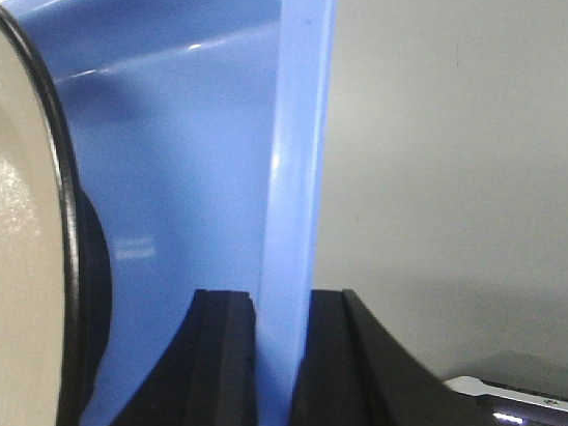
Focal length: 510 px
Seen from the camera, which is farther off, the surface at [371, 369] or the surface at [161, 219]?
The surface at [161, 219]

Any idea how far the surface at [495, 17] is from the surface at [371, 369]? Round it.
46 inches

Can you tell me which is farther away, the surface at [270, 256] or the surface at [427, 421]?
The surface at [270, 256]

Estimate how far from the lens the surface at [367, 57] is. Round it.
47 inches

Looking at this photo, what's the depth of the surface at [502, 246]? Round it.
43 inches

Could you estimate how far the surface at [495, 17] is from the camera? Round it.
42 inches

What's the distance between the surface at [270, 256] and the surface at [367, 57]? Round it.
45 inches

Taking depth into account, what's the distance between the surface at [502, 246] and the surface at [161, 219]? Round it.
39 inches

